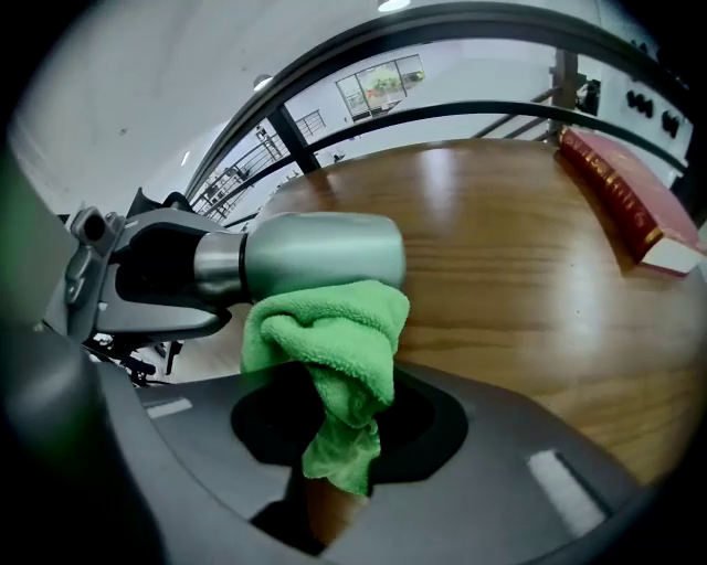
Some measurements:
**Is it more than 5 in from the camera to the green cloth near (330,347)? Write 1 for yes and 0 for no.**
0

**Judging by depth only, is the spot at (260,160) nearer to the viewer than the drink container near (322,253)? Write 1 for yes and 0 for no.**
0

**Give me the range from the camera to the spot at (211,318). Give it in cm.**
~8.1 cm.

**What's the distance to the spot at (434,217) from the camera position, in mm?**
~171 mm.

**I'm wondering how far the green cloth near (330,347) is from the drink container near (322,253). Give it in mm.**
~46 mm.

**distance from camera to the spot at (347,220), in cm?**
~9.3 cm.

